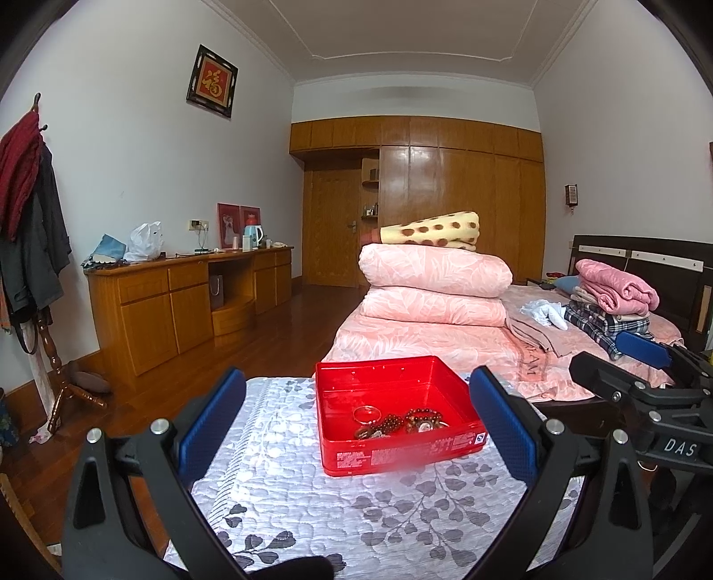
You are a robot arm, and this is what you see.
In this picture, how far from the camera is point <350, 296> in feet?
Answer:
11.8 feet.
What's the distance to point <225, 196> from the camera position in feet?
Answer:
8.0 feet.
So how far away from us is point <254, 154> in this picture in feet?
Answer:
9.2 feet.
